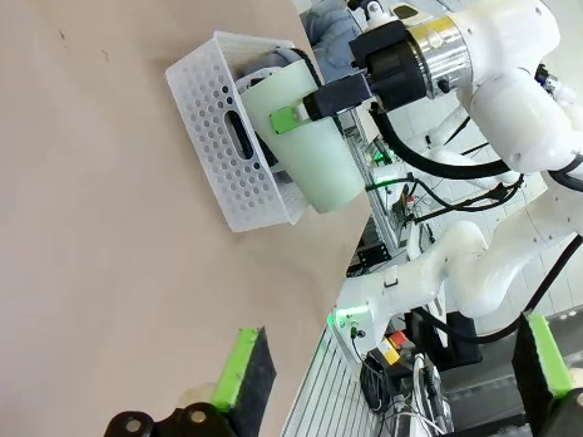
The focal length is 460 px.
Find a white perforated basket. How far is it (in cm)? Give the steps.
Pixel: (253, 199)
Endpoints: (227, 33), (244, 230)
Apparent size = √((244 − 227)² + (230 − 33)²) = 198 px
Actual size ≈ 21.3 cm
Distance from the camera = focal length × actual size ÷ apparent size = 460 × 21.3 ÷ 198 = 49.5 cm
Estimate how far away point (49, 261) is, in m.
0.24
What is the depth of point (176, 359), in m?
0.33
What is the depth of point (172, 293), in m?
0.36
